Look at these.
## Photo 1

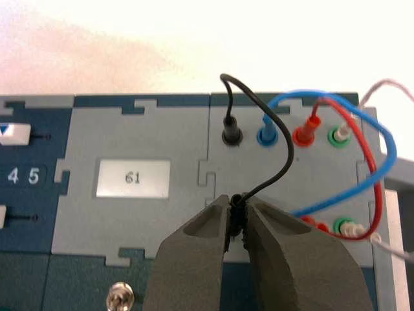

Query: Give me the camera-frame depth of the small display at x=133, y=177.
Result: 0.190 m.
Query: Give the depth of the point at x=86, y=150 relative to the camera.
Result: Close to 0.198 m.
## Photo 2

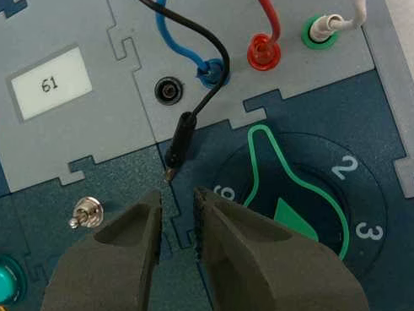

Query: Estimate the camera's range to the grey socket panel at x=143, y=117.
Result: About 0.179 m from the camera.
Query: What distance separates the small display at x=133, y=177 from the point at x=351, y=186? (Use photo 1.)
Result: roughly 0.143 m
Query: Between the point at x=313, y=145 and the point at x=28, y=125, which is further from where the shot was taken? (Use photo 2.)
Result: The point at x=28, y=125, by depth.
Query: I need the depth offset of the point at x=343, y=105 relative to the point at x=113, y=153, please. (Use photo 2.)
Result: Looks like -0.027 m.
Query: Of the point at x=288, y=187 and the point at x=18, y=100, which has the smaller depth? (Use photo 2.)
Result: The nearer one is the point at x=288, y=187.
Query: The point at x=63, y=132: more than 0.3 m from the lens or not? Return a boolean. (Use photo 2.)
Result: False
